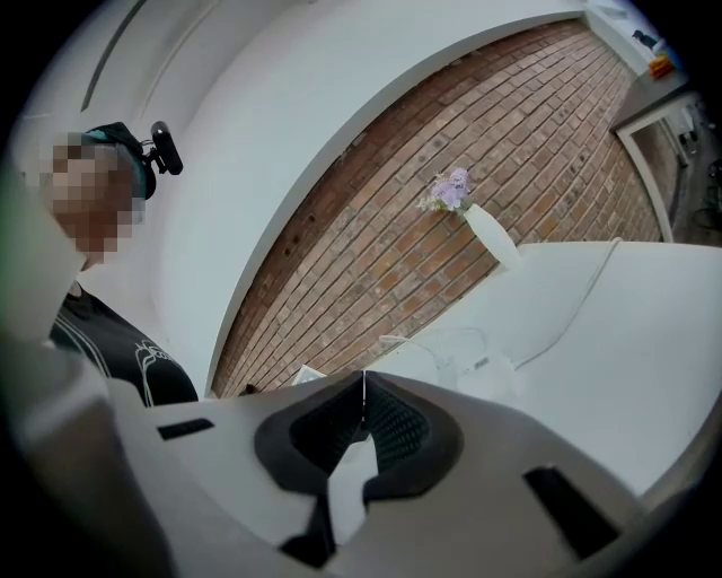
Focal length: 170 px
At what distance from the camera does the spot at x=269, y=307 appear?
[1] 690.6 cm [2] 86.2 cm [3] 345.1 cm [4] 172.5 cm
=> [2] 86.2 cm
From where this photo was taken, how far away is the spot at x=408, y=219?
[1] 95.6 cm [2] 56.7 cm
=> [2] 56.7 cm
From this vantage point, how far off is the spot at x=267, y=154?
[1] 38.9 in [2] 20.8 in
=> [2] 20.8 in
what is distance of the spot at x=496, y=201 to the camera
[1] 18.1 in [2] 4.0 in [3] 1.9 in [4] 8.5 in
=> [1] 18.1 in
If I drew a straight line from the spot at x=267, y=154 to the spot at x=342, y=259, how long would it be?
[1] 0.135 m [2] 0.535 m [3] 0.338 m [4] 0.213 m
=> [2] 0.535 m
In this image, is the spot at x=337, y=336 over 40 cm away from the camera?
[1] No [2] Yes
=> [2] Yes
